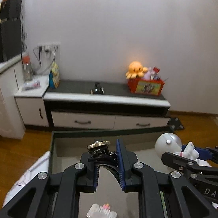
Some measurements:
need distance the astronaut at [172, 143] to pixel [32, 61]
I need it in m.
1.368 m.
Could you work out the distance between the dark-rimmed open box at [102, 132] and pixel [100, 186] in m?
0.112 m.
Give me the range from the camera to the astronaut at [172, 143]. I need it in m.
0.154 m.
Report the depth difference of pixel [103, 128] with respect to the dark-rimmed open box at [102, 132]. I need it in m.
0.939 m.
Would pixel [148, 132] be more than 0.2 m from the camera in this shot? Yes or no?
Yes.
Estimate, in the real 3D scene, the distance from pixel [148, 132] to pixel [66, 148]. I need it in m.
0.192 m.
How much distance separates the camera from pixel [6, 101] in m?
0.740 m.
